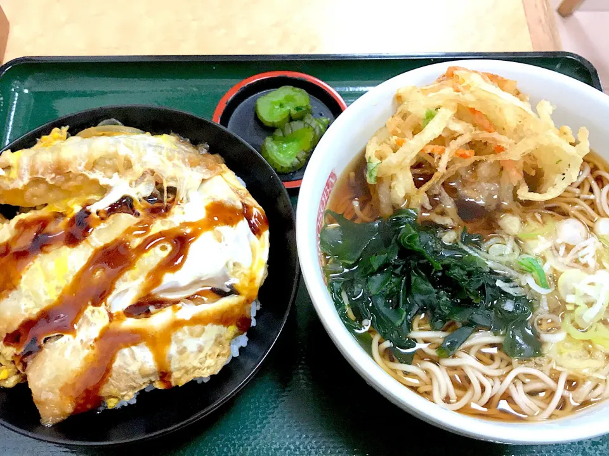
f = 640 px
how far the wakame seaweed @ (420, 285) from the small black dish @ (258, 87)
188 millimetres
What depth does the camera see point (412, 316) at?
301 millimetres
what is distance of the pickled green vegetable @ (294, 143) to the camera
389 millimetres
Depth comparison between the small black dish @ (258, 87) and the wakame seaweed: which is farther?
the small black dish
